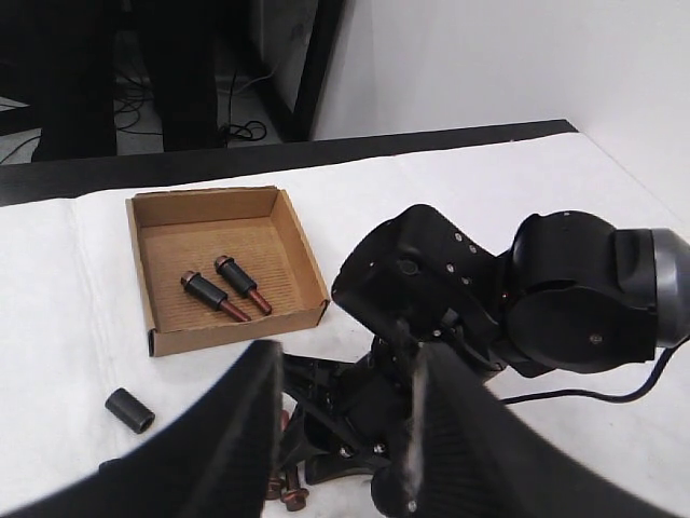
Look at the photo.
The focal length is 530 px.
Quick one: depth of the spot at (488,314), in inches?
About 10.4 in.
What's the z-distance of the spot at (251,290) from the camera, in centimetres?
About 49.1 cm.
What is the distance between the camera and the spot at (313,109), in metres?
About 1.707 m.
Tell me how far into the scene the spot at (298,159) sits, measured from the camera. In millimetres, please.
About 664 mm.
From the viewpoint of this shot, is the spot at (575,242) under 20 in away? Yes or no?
Yes.
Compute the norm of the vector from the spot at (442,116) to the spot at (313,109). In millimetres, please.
About 632 mm.
